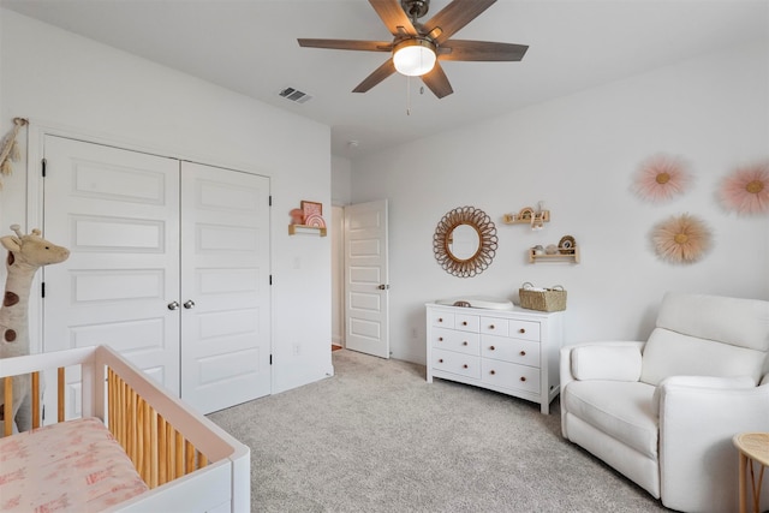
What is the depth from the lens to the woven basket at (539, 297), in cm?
280.7
